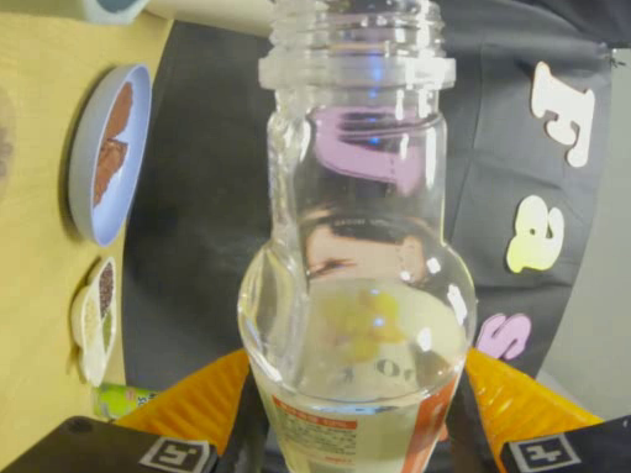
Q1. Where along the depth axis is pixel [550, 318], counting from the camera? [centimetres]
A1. 125.2

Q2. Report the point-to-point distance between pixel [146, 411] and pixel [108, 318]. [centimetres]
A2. 42.7

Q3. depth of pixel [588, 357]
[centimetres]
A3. 133.5

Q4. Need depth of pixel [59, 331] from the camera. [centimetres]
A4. 33.4

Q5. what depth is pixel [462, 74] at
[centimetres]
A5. 91.8

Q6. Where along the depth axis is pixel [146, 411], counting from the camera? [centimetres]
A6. 10.0

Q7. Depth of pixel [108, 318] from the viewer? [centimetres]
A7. 46.2

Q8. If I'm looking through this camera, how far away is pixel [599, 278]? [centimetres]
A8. 131.5

